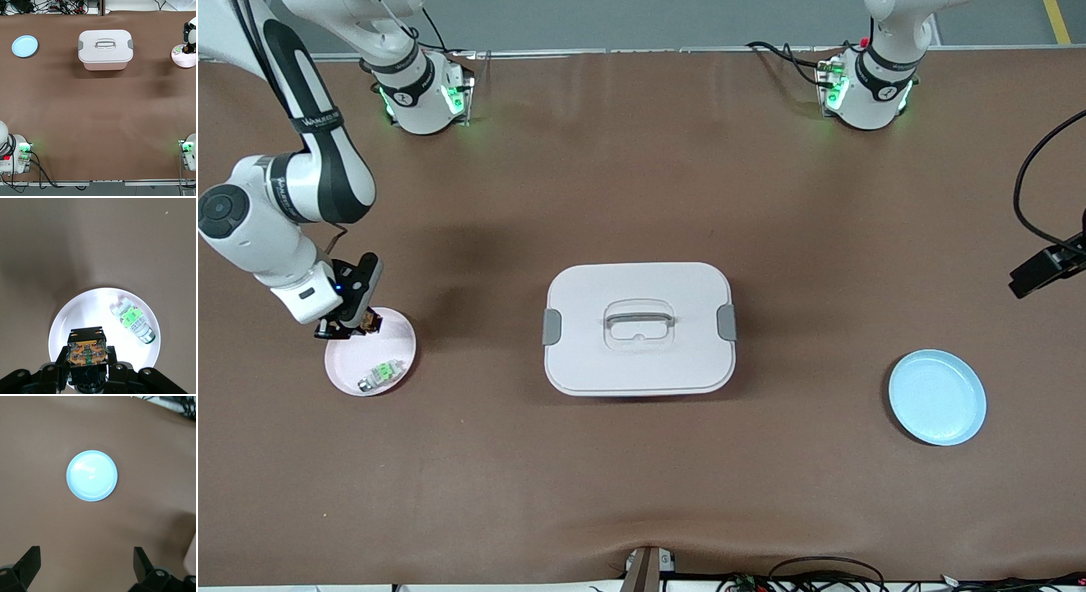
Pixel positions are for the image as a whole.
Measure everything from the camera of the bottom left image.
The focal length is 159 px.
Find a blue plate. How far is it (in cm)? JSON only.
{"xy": [92, 475], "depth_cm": 59.0}
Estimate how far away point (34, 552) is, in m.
0.136
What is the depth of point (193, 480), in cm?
57.3
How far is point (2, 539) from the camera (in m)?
0.641
